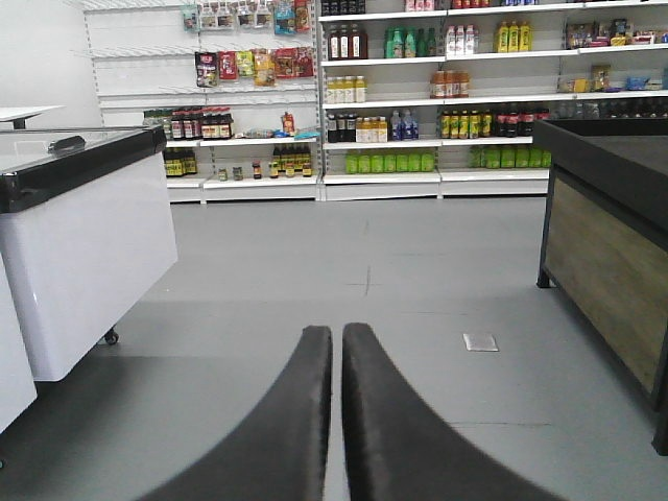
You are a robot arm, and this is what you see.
### What's the distance from my viewpoint to the grey floor located at (365, 270)?
Roughly 8.6 feet.

### Figure out whether the surface at (464, 222) or the surface at (261, 79) is nearer the camera.
The surface at (464, 222).

### ok so the surface at (265, 93) and the surface at (319, 444), which one is further away from the camera in this shot
The surface at (265, 93).

### Distance, the grey floor located at (365, 270) to the surface at (593, 267)?
Roughly 3.7 feet.

### distance camera the surface at (399, 246)
Roughly 9.6 feet.

